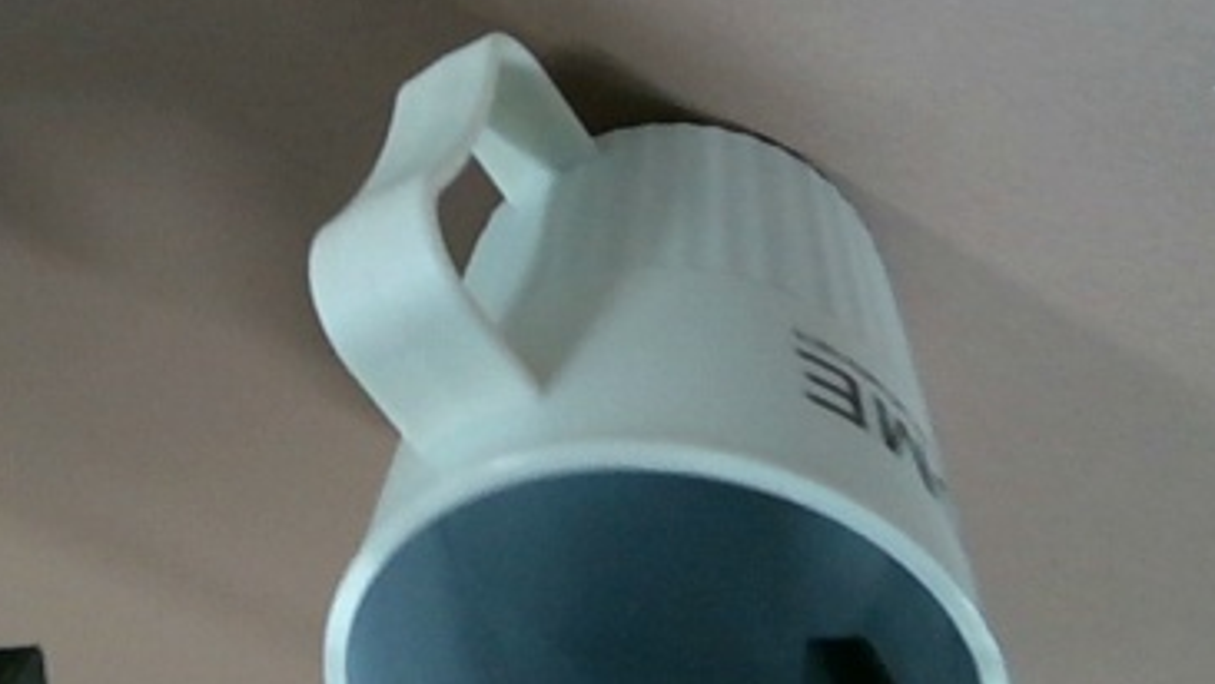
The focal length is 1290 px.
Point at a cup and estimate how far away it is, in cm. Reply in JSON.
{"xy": [519, 682], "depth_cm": 18.9}
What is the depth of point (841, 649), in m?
0.14
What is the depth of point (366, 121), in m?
0.23
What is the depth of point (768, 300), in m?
0.17
